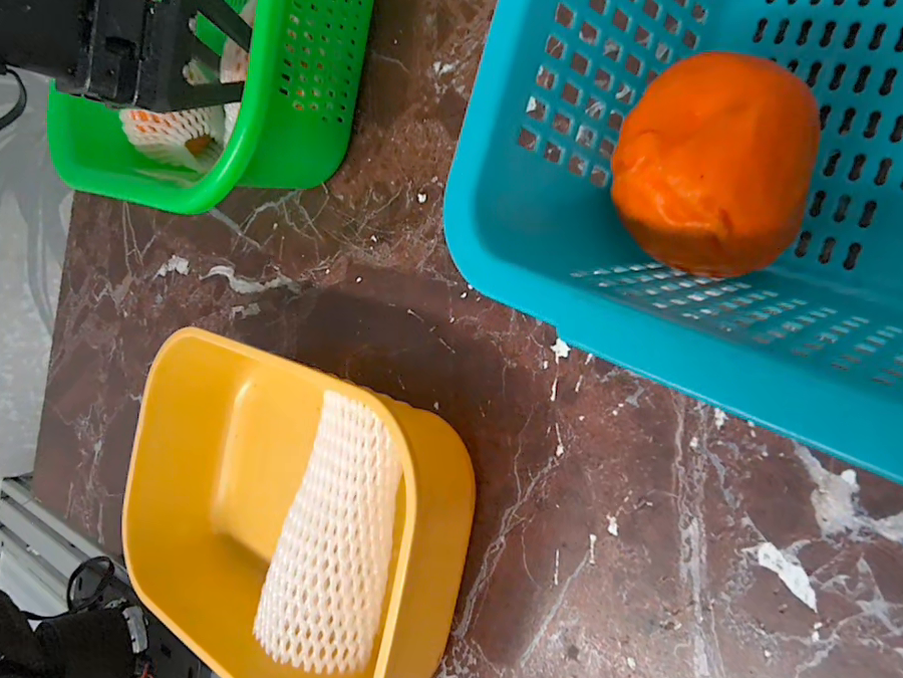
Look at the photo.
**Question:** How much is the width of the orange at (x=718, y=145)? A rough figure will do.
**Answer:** 7 centimetres.

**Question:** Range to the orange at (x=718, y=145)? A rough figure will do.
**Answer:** 22 centimetres.

